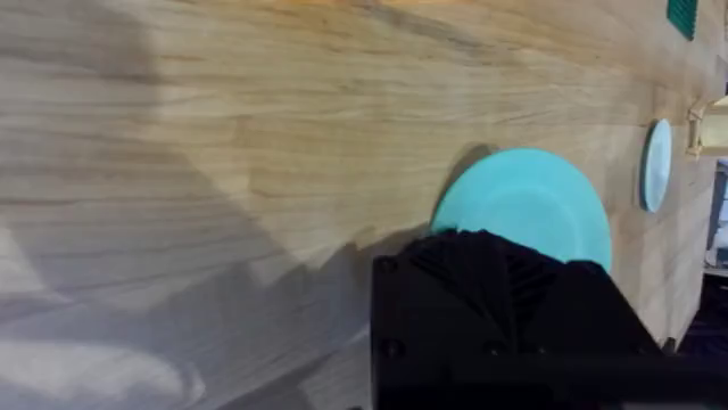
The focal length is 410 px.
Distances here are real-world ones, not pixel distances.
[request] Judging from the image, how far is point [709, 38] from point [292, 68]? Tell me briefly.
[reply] approx 88.3 centimeters
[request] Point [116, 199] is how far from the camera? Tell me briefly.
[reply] About 10.6 centimeters from the camera.
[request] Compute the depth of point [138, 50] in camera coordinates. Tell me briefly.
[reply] Maybe 10.6 centimeters.
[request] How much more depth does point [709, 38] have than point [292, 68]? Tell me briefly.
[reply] Estimated 57.5 centimeters.
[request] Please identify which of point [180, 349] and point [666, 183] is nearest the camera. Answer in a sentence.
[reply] It's point [180, 349].
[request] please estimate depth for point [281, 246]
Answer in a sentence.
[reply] It's roughly 14.4 centimeters from the lens.
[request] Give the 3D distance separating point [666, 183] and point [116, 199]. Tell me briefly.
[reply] Close to 64.6 centimeters.
